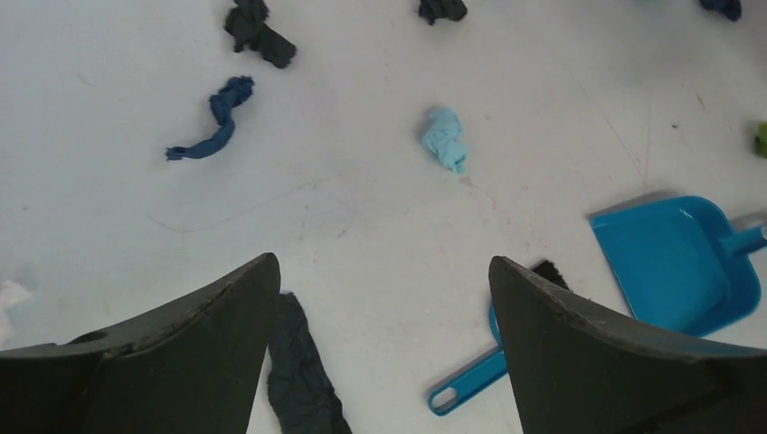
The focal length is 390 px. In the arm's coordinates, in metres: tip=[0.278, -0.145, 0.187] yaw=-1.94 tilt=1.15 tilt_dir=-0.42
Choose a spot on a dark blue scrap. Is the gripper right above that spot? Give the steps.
Dark blue scrap: pixel (232, 95)
Going straight down, the gripper lands at: (360, 297)
Gap right in the picture ≈ -0.115 m
Gap up in the picture ≈ 0.173 m
Picture right, in the arm's axes = (cos(yaw), sin(yaw)) = (cos(-1.94), sin(-1.94)) = (-0.361, -0.933)
Picture up, in the arm's axes = (-sin(yaw), cos(yaw)) = (0.933, -0.361)
Move = gap right × picture right + gap up × picture up = -0.115 × (-0.361, -0.933) + 0.173 × (0.933, -0.361) = (0.203, 0.045) m
New position = tip + move = (0.278, -0.145) + (0.203, 0.045) = (0.481, -0.100) m
Distance to move = √(0.203² + 0.045²) = 0.208 m
Lined up (within 0.02 m)? 0.208 ≥ 0.02, so no
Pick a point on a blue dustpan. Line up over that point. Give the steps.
Blue dustpan: pixel (675, 249)
Going straight down, the gripper lands at: (360, 297)
Gap right in the picture ≈ 0.297 m
Gap up in the picture ≈ 0.045 m
Picture right, in the arm's axes = (cos(yaw), sin(yaw)) = (cos(-1.94), sin(-1.94)) = (-0.361, -0.933)
Picture up, in the arm's axes = (-sin(yaw), cos(yaw)) = (0.933, -0.361)
Move = gap right × picture right + gap up × picture up = 0.297 × (-0.361, -0.933) + 0.045 × (0.933, -0.361) = (-0.065, -0.293) m
New position = tip + move = (0.278, -0.145) + (-0.065, -0.293) = (0.213, -0.438) m
Distance to move = √((-0.065)² + (-0.293)²) = 0.300 m
Lined up before the move (within 0.02 m)? 0.300 ≥ 0.02, so no
